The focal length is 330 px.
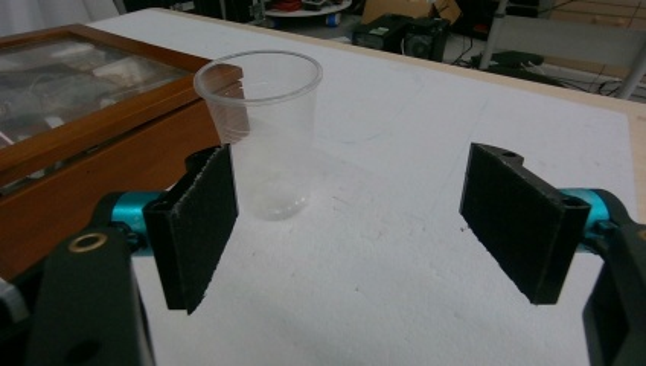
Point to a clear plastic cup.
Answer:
(262, 138)

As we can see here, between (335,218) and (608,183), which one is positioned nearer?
(335,218)

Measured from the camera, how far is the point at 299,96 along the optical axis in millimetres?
166

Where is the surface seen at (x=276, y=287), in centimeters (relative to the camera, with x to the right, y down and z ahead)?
(-2.6, 5.9, 18.7)

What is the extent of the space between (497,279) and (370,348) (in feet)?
0.28

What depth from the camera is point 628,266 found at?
6.3 centimetres

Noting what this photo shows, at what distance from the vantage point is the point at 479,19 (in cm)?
248.9

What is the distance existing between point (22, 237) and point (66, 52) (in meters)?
0.23

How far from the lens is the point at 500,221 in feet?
0.30

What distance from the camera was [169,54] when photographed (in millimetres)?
305

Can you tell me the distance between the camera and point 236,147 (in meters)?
0.18

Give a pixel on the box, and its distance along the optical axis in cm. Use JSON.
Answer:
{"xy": [115, 115], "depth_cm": 20.8}

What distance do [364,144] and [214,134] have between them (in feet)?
0.42

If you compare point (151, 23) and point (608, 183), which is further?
point (151, 23)

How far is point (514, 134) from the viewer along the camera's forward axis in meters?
0.30

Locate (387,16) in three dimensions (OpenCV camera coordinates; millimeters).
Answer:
(353, -901, 1788)

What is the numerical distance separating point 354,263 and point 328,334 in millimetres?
46

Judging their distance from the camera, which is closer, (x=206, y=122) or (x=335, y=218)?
(x=335, y=218)

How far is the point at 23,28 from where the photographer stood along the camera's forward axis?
1420 mm
